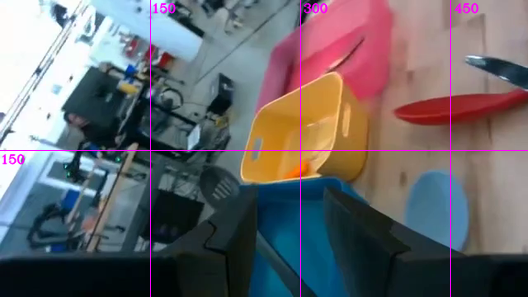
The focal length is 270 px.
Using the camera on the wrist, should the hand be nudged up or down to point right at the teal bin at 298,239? Down
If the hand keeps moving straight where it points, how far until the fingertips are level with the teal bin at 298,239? Around 23.4 centimetres
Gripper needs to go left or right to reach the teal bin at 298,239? Right
